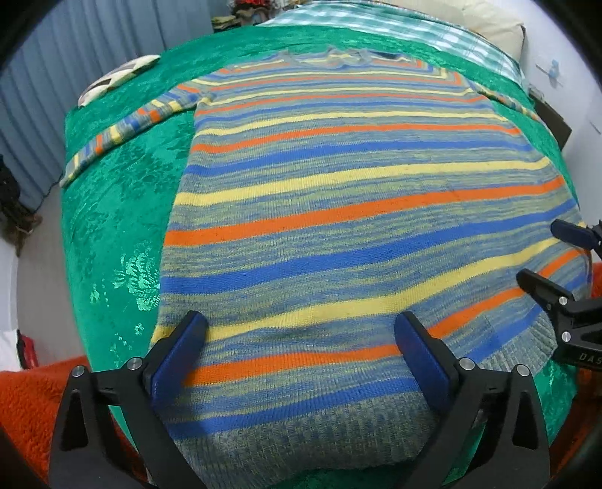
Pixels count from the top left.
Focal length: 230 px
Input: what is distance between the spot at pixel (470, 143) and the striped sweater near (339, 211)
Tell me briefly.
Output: The distance is about 15.9 centimeters.
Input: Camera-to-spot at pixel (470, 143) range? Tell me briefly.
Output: That's 15.2 centimeters.
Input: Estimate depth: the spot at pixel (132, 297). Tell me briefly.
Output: It's 10.3 centimeters away.
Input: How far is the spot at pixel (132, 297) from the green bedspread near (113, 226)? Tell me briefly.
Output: 6.7 centimeters or so.
